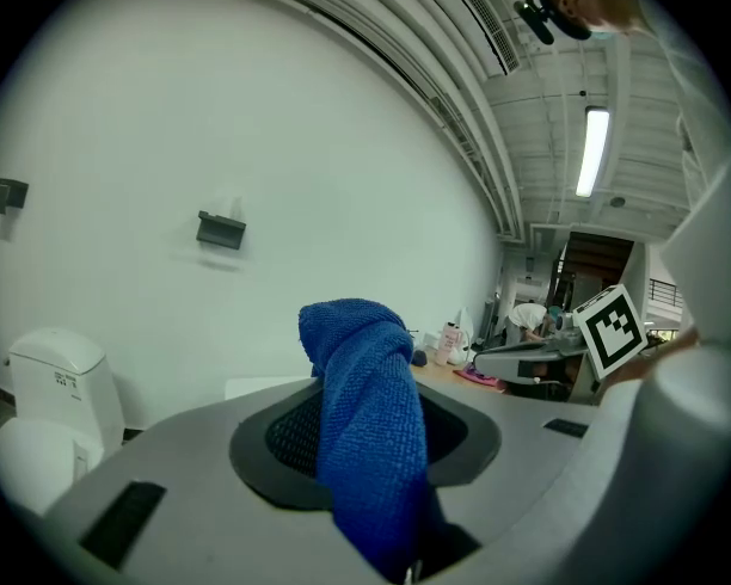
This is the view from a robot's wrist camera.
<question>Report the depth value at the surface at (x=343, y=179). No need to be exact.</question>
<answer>roughly 0.78 metres</answer>
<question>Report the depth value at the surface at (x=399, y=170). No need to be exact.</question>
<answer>roughly 0.99 metres</answer>
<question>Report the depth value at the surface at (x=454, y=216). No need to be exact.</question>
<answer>roughly 1.54 metres</answer>
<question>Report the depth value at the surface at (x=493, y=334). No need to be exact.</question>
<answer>roughly 2.96 metres</answer>
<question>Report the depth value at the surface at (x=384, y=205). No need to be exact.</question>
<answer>roughly 0.97 metres</answer>
